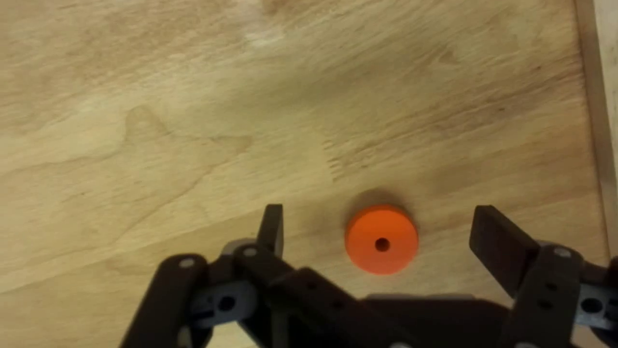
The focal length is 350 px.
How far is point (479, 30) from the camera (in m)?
0.163
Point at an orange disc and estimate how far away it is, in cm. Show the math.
Position in the image: (380, 233)
Edges: (345, 239), (417, 239)
Span in the image = 417 - 345 = 72 px
Real span: about 3.6 cm
Distance = focal length * real span / span in the image = 350 * 3.6 / 72 = 17.5 cm
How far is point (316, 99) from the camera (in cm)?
17.4
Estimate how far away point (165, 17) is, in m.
0.170
